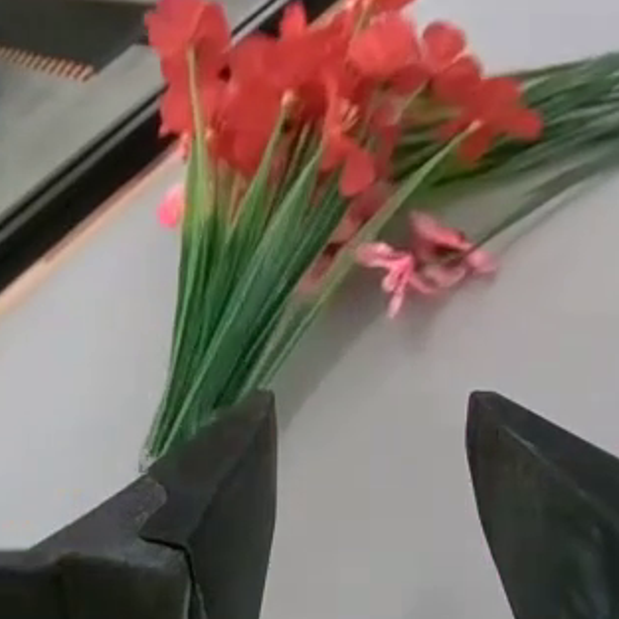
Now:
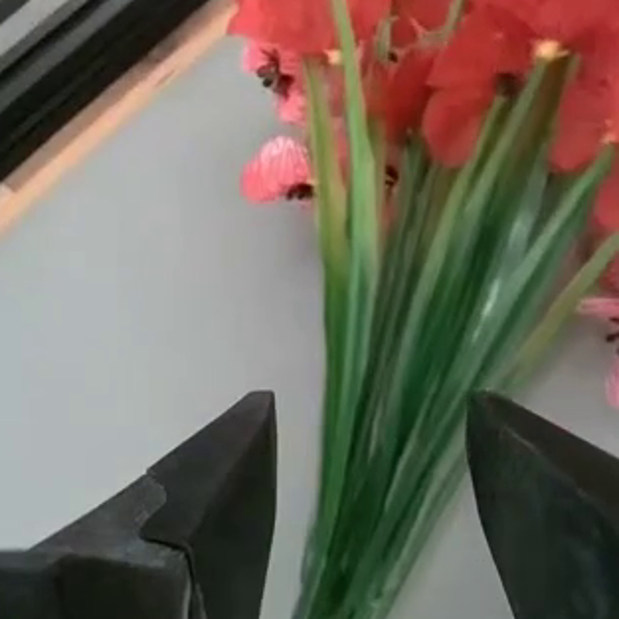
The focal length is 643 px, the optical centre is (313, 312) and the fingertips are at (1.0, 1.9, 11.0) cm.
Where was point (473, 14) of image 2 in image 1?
[242, 86]
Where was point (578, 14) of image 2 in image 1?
[294, 75]
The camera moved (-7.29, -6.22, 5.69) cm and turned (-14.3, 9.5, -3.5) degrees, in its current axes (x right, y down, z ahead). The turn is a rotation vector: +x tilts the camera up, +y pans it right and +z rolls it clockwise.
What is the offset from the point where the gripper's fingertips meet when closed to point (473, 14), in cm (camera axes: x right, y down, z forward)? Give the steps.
In image 1: (242, 86)
Lens distortion: small
With the camera's turn undone = (242, 86) rotated by (14.3, -9.5, 3.5) degrees = (135, -137)
Disparity in x = 135 - 473 = -338 px
Pixels from centre = 135 - 313 = -178 px
Depth = (focal length · move right - pixels from centre · move ahead) / disparity = (643 · (-7.29) - (-178) · 5.69) / (-338) = (-4687.47 - (-1012.82)) / (-338) = -3674.65 / (-338) = 10.9 cm
Right of the camera = (x - centre x) · depth / focal length = (473 - 313) · 10.9 / 643 = 2.7 cm
Down from the camera = (y - centre y) · depth / focal length = (14 - 312) · 10.9 / 643 = -5.1 cm
From the fingertips = (right, down, depth) - fingertips = (2.7, -5.1, 10.9) - (1.0, 1.9, 11.0) = (1.7, -7.0, -0.1) cm
Between the fingers? no
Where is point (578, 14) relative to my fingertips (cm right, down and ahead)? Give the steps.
In image 1: (294, 75)
Lens distortion: small
With the camera's turn undone = (294, 75) rotated by (14.3, -9.5, 3.5) degrees = (197, -142)
Disparity in x = 197 - 578 = -381 px
Pixels from centre = 197 - 313 = -116 px
Depth = (focal length · move right - pixels from centre · move ahead) / disparity = (643 · (-7.29) - (-116) · 5.69) / (-381) = (-4687.47 - (-660.04)) / (-381) = -4027.43 / (-381) = 10.6 cm
Right of the camera = (x - centre x) · depth / focal length = (578 - 313) · 10.6 / 643 = 4.4 cm
Down from the camera = (y - centre y) · depth / focal length = (14 - 312) · 10.6 / 643 = -4.9 cm
From the fingertips = (right, down, depth) - fingertips = (4.4, -4.9, 10.6) - (1.0, 1.9, 11.0) = (3.4, -6.8, -0.4) cm
Between the fingers? no
